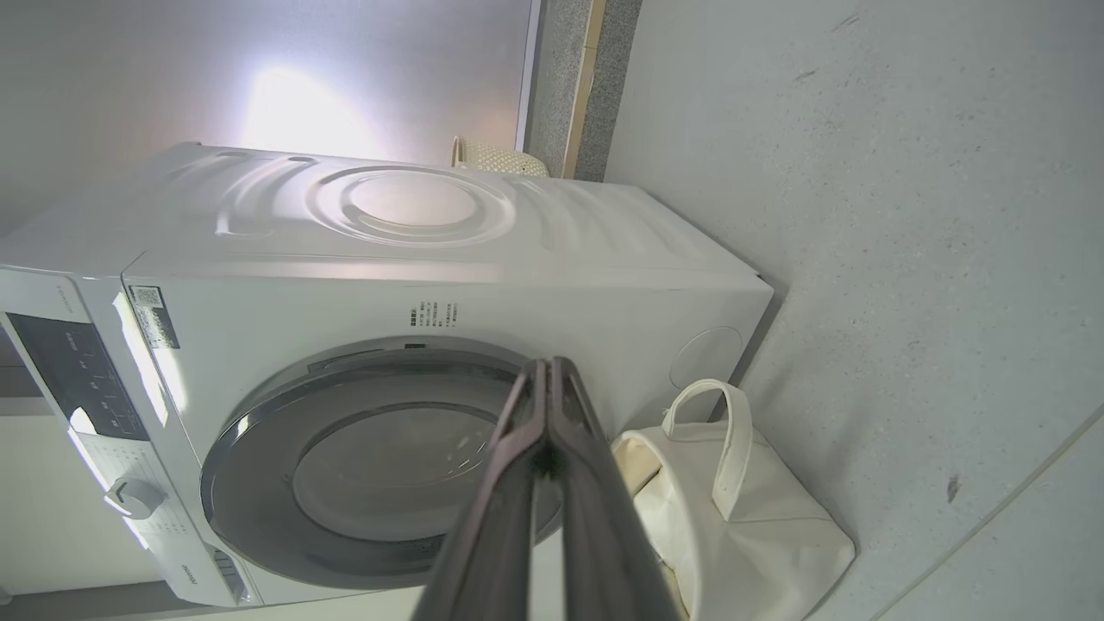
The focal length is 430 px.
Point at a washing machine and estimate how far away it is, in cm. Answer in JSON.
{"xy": [281, 313], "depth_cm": 36.5}
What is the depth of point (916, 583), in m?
0.395
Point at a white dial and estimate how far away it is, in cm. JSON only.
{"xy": [132, 494], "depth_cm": 46.4}
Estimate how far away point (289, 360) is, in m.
0.393
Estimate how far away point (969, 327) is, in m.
0.361
